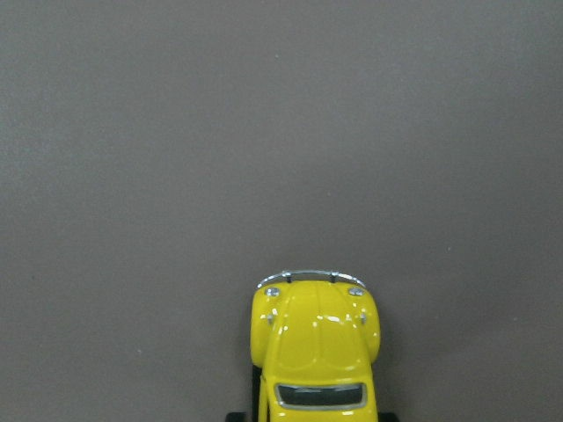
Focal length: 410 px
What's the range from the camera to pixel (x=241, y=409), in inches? Around 6.4 in.
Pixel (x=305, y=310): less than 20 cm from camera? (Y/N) Y
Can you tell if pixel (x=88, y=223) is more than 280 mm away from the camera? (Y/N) N
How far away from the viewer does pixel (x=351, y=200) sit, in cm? Pixel (x=351, y=200) sits about 18.2 cm away.
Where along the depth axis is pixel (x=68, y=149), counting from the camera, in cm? I'd estimate 17.9 cm.
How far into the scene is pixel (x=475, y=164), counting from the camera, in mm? Approximately 190 mm.
